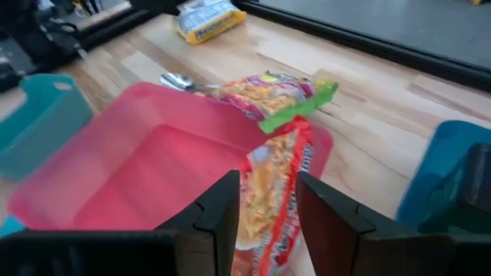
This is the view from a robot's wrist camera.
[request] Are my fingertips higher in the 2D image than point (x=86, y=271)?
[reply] yes
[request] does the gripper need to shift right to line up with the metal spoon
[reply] no
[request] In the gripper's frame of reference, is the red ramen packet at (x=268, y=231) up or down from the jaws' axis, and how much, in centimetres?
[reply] down by 5 cm
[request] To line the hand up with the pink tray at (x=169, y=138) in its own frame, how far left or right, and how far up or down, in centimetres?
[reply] left by 11 cm; down by 6 cm
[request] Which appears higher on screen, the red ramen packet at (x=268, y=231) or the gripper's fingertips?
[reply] the gripper's fingertips
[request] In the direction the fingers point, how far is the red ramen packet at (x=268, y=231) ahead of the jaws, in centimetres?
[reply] approx. 2 cm
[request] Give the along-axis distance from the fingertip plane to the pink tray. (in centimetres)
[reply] approx. 22 cm
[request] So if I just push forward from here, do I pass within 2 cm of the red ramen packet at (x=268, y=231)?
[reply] no
